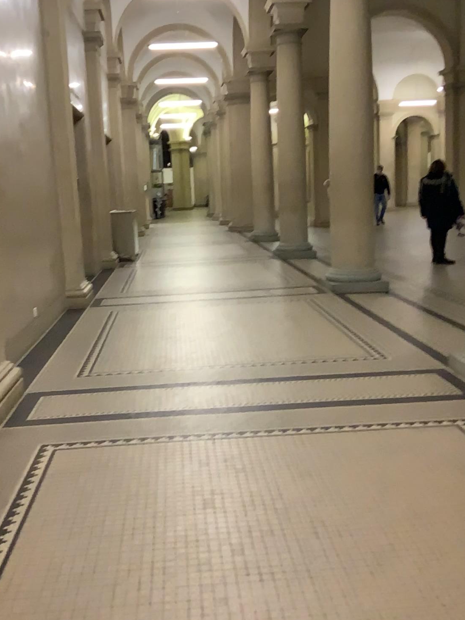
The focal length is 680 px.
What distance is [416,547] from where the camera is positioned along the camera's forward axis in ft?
8.65

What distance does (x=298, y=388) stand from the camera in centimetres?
463

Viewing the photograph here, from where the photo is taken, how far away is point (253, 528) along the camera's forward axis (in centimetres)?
281

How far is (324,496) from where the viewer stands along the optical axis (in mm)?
3078

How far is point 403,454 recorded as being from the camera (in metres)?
3.48

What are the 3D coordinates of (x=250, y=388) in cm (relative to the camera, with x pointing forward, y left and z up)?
(465, -12, -53)

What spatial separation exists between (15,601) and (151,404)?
2.08 meters

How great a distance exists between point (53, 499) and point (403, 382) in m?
2.54

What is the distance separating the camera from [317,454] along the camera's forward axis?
11.6ft

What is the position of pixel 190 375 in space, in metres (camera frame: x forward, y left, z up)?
(4.95, 0.31, -0.48)

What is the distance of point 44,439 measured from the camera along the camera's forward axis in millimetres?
3844

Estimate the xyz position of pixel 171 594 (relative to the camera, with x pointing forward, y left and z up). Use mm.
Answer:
(2373, 212, -977)

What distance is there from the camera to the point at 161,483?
324cm

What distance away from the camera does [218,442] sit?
12.3ft
